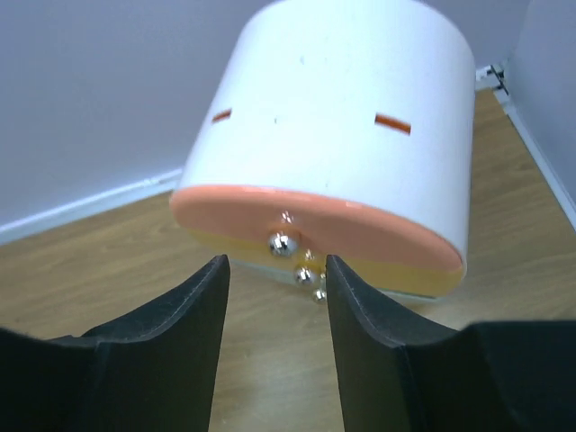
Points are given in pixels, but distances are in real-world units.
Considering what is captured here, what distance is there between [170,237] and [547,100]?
0.522 meters

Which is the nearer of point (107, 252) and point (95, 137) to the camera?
point (95, 137)

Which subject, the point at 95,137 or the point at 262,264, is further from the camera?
the point at 95,137

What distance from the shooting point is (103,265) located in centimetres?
52.5

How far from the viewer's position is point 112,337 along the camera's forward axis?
71 millimetres

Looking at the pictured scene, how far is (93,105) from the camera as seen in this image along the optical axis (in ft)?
1.383

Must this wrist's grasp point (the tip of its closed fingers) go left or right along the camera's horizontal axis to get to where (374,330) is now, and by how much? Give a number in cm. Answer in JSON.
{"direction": "right", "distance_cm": 2.3}

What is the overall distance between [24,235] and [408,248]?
646 mm

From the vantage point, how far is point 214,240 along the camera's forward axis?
0.303 m

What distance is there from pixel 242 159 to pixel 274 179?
2.6cm

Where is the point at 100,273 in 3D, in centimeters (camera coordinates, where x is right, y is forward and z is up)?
(-28.2, 52.0, -8.2)

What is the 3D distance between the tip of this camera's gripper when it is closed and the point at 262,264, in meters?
0.191

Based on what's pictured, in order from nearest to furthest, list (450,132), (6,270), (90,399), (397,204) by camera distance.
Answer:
(90,399), (397,204), (450,132), (6,270)

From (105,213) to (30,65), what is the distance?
25.3 centimetres

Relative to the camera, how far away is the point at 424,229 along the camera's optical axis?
193 millimetres

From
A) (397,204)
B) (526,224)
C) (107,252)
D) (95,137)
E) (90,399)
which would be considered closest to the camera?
(90,399)

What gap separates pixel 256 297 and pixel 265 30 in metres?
0.304

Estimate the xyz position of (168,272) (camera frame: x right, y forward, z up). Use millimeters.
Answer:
(-169, 491, -76)

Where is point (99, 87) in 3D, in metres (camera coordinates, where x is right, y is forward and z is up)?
(-0.219, 0.400, 0.149)

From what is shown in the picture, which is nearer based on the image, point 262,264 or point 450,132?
point 450,132

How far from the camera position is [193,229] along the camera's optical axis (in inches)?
11.32

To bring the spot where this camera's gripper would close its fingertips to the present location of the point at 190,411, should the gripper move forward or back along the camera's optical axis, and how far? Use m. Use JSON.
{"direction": "back", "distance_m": 0.056}

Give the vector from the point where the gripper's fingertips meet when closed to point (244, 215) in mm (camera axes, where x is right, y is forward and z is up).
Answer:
(-23, 78, 21)

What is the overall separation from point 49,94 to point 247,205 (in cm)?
33.6

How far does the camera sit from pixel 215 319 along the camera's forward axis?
0.404 ft

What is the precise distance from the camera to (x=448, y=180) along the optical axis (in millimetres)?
211

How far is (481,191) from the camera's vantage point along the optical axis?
419mm
